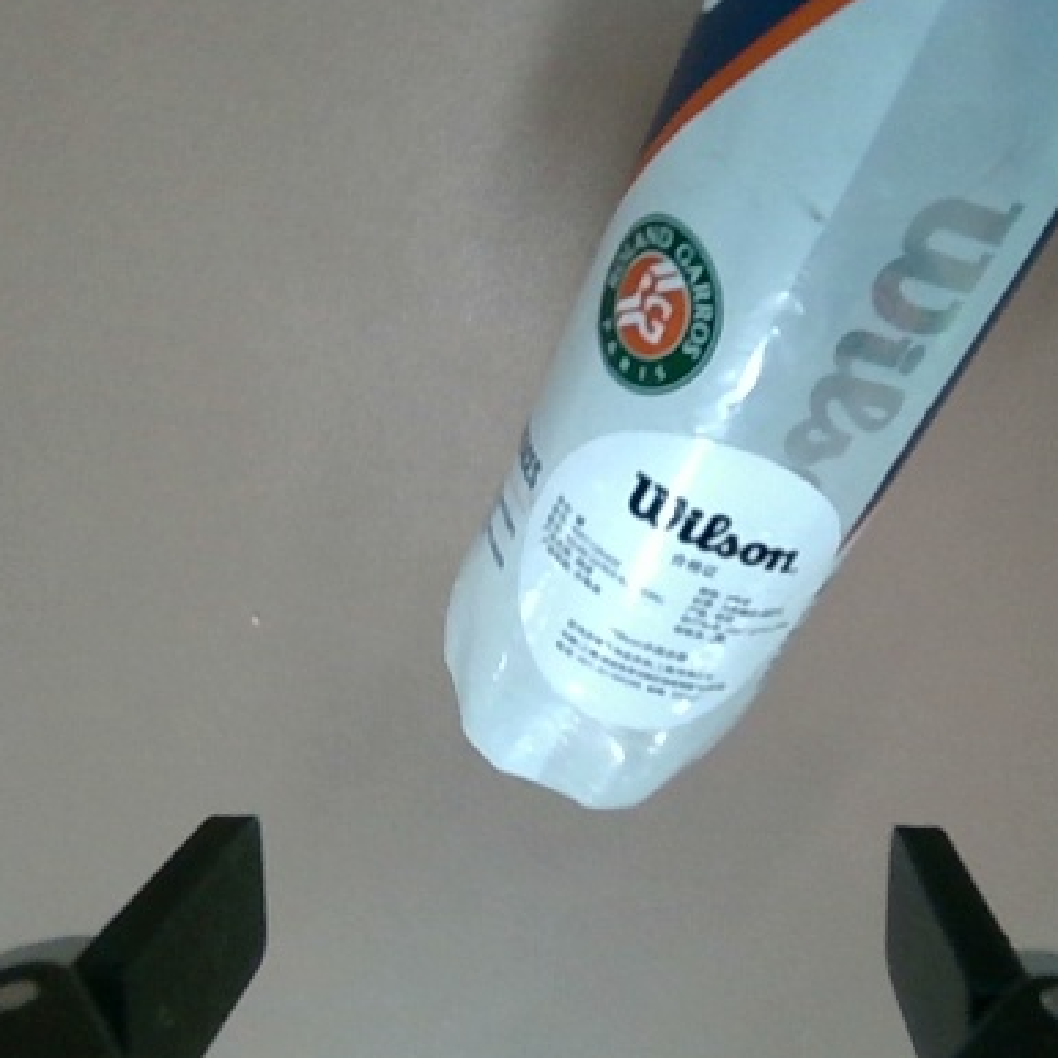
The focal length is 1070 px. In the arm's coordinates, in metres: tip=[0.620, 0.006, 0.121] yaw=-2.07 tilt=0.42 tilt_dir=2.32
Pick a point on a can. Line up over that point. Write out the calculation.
Can: at (826, 363)
Going straight down, the gripper lands at: (629, 669)
Offset right in the picture ~ 0.035 m
Offset up in the picture ~ 0.067 m
Picture right, in the arm's axes = (cos(yaw), sin(yaw)) = (cos(-2.07), sin(-2.07)) = (-0.479, -0.878)
Picture up, in the arm's axes = (-sin(yaw), cos(yaw)) = (0.878, -0.479)
Move = offset right * picture right + offset up * picture up = 0.035 * (-0.479, -0.878) + 0.067 * (0.878, -0.479) = (0.042, -0.063) m
Target = tip + move = (0.620, 0.006) + (0.042, -0.063) = (0.662, -0.057) m
Distance to move = sqrt(0.042**2 + (-0.063)**2) = 0.076 m
Already lined up (within 0.02 m)? 0.076 >= 0.02, so no
